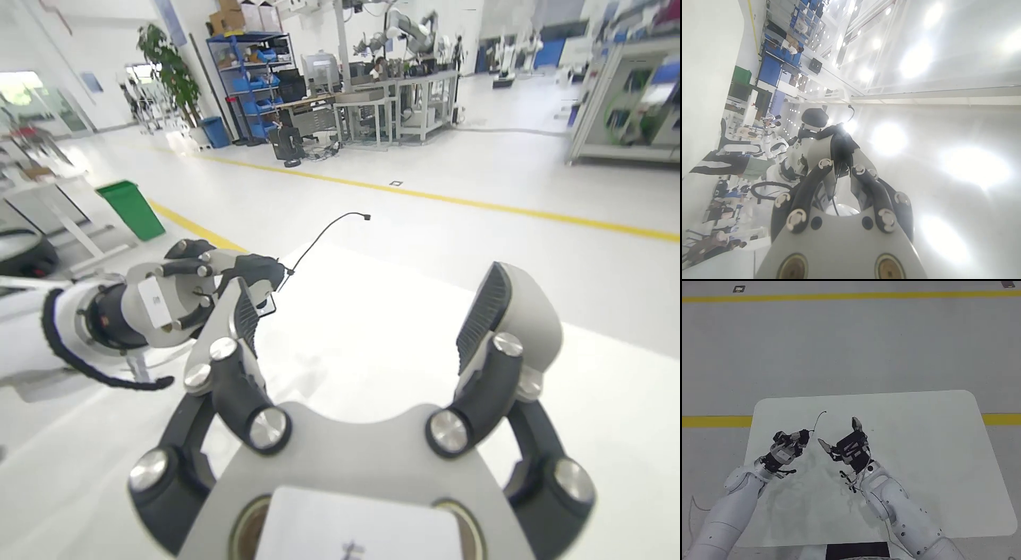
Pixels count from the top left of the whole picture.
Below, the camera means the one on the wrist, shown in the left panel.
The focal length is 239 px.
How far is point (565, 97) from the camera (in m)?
4.252
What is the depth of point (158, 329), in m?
0.188
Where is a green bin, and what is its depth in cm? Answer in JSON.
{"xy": [131, 210], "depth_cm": 197.6}
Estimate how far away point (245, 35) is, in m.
3.785
